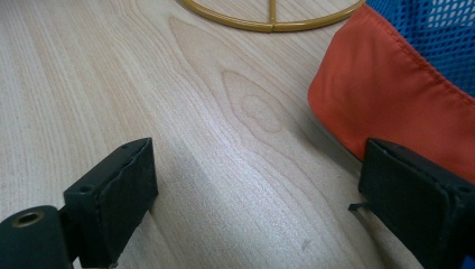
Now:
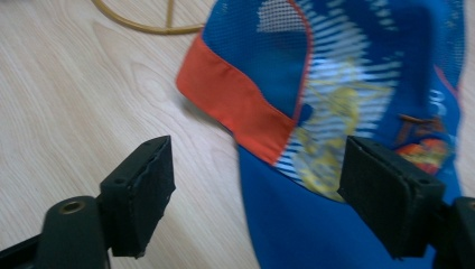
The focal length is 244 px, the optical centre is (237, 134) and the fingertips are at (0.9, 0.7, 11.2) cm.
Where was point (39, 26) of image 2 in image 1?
[102, 22]
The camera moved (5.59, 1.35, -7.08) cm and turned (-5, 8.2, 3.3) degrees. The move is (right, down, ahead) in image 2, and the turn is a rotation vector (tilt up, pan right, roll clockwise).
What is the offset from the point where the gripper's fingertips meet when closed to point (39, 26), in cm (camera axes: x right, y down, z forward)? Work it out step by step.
Match in image 1: (102, 22)
Lens distortion: small
Without the rotation = (102, 22) rotated by (5, -8.2, -3.3) degrees = (36, -8)
Shift in y = -8 - 26 = -34 px
Pixels from centre = -8 - 134 = -142 px
Depth = (focal length * move down - pixels from centre * move ahead) / shift = (244 * 1.35 - (-142) * (-7.08)) / (-34) = (329.4 - 1005.36) / (-34) = -675.96 / (-34) = 19.9 cm
Right of the camera = (x - centre x) * depth / focal length = (39 - 237) * 19.9 / 244 = -16.1 cm
Down from the camera = (y - centre y) * depth / focal length = (26 - 134) * 19.9 / 244 = -8.8 cm
From the fingertips = (right, down, depth) - fingertips = (-16.1, -8.8, 19.9) - (0.9, 0.7, 11.2) = (-17.0, -9.5, 8.7) cm
If I closed now, would that point be between the fingertips? no
